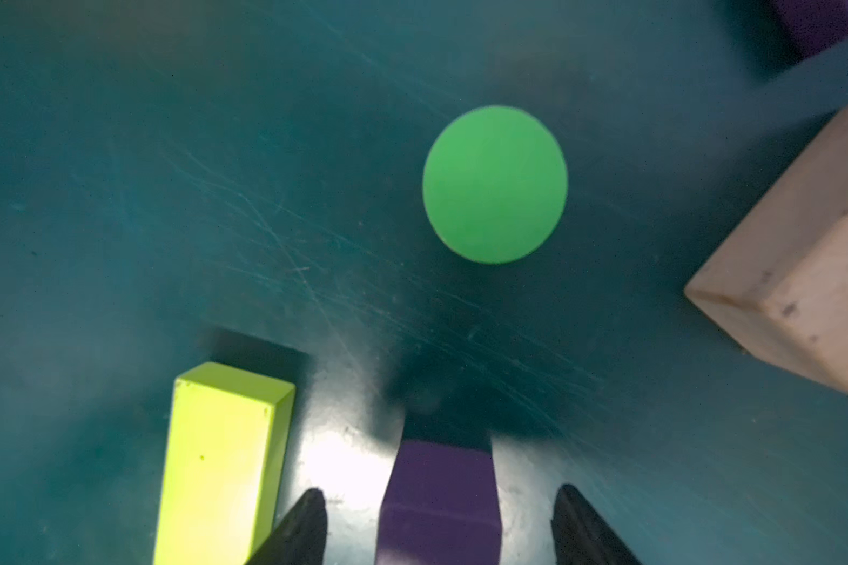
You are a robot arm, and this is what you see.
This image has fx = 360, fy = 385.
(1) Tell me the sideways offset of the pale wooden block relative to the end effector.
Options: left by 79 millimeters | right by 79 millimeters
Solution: right by 79 millimeters
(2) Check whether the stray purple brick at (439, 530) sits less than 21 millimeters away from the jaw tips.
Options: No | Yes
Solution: Yes
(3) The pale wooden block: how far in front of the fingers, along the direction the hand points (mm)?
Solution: 6 millimeters
